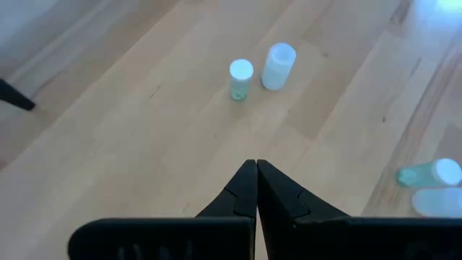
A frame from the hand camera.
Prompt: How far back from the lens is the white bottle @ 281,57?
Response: 27.1 centimeters.

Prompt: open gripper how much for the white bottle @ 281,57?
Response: 3.1 centimeters.

